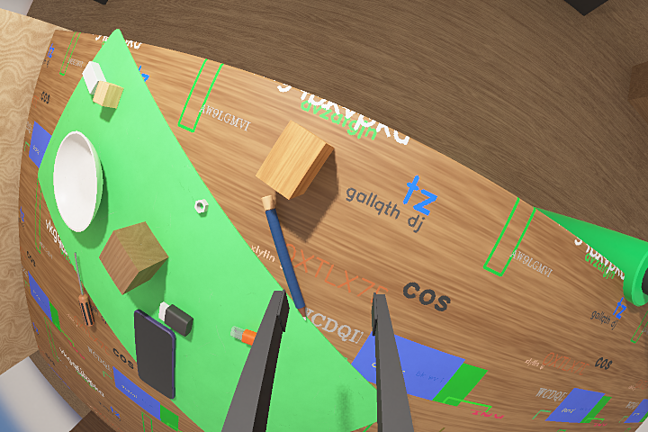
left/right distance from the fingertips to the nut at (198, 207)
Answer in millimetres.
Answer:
About 152 millimetres left, I think.
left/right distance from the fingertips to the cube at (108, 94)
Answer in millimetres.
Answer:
About 291 millimetres left, I think.
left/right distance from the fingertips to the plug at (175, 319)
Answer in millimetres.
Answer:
About 201 millimetres left, I think.
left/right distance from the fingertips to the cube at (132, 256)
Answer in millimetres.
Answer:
About 220 millimetres left, I think.
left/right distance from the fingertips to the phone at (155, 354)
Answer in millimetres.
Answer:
About 274 millimetres left, I think.
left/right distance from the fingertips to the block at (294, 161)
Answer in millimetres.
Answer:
About 34 millimetres left, I think.
